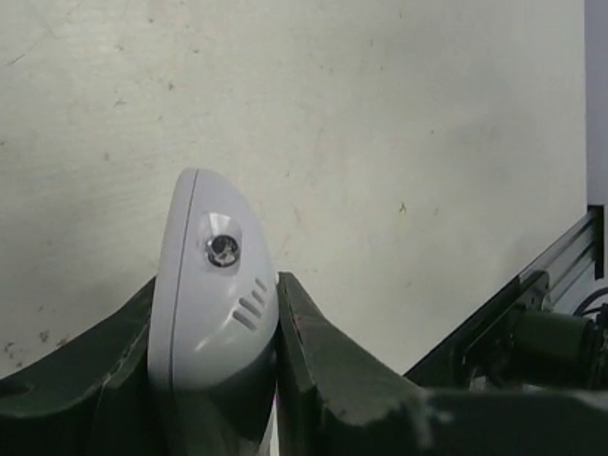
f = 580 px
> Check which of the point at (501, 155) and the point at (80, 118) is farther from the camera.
The point at (501, 155)
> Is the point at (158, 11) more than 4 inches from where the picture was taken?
Yep
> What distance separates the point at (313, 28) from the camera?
11.2 inches
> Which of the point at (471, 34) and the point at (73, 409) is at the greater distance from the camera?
The point at (471, 34)
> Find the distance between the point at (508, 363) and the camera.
19.2 inches
